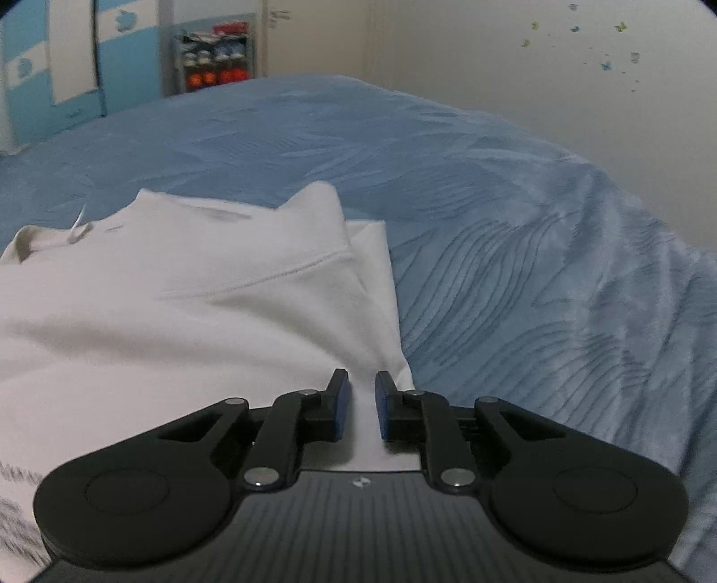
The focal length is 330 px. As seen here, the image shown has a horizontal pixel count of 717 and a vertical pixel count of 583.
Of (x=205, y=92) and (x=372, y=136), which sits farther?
(x=205, y=92)

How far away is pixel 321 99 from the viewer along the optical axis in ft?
1.647

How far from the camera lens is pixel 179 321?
132mm

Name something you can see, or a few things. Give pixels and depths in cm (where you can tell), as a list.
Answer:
- pale wall (538, 58): 86.3 cm
- blue wardrobe (54, 76)
- blue bedspread (538, 269): 17.3 cm

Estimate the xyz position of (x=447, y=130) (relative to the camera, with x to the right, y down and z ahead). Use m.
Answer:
(0.103, -0.204, 0.352)

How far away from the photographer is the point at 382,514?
0.162 ft

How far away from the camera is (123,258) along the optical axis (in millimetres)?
189

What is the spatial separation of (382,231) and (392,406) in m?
0.124

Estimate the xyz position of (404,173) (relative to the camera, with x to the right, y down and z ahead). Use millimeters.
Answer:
(36, -106, 260)

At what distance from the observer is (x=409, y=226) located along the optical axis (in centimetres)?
20.5

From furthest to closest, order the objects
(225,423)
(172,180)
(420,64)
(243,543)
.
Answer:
(420,64)
(172,180)
(225,423)
(243,543)

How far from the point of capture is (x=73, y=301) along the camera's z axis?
0.156 meters

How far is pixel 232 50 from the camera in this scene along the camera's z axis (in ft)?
5.080

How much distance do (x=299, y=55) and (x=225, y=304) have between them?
2.373 metres

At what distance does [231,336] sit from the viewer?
13.4 cm

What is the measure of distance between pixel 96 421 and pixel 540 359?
8.03 inches

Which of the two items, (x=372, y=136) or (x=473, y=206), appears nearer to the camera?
(x=473, y=206)

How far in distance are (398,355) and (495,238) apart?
11.1cm
